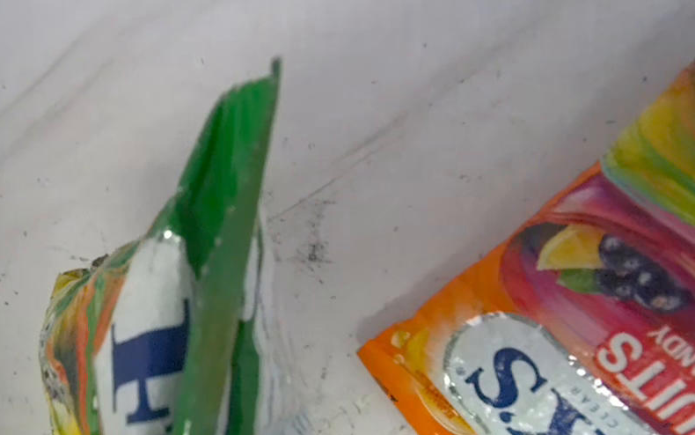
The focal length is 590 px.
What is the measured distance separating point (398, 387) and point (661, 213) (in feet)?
0.291

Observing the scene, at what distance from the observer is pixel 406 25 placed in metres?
0.253

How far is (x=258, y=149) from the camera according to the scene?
88mm

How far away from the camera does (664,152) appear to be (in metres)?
0.205

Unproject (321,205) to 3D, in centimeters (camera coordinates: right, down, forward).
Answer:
(-1.2, -0.4, 24.3)

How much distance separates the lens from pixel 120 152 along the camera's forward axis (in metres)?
0.264

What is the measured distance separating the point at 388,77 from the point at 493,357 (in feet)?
0.348

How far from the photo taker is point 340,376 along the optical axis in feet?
0.753

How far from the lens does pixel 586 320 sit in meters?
0.198

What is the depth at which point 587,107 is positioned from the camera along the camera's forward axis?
0.780 ft

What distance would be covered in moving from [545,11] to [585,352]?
0.116 meters

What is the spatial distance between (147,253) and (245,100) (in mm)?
27

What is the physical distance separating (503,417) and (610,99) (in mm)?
107

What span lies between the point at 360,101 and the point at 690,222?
0.110 metres

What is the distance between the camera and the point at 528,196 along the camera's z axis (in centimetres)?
23.4

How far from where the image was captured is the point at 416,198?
239 millimetres

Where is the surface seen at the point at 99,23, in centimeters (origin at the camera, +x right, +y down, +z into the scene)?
(-12.3, -9.2, 27.8)

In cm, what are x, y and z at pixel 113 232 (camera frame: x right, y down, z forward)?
(-10.7, 0.6, 25.7)
